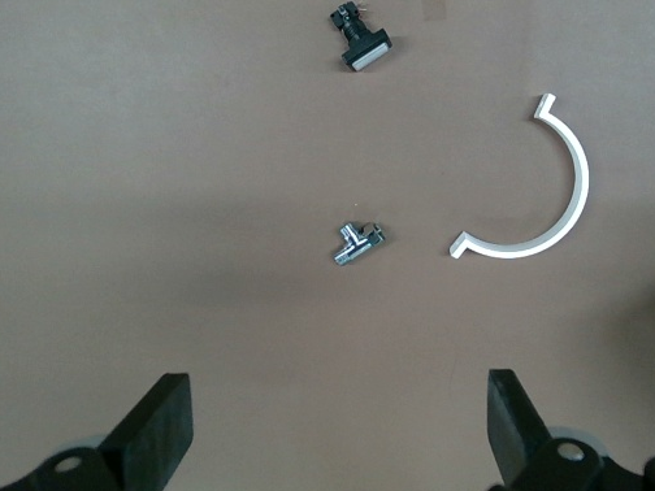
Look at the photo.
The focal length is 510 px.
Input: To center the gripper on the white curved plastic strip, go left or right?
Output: right
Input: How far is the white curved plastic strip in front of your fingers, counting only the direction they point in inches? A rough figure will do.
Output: 14
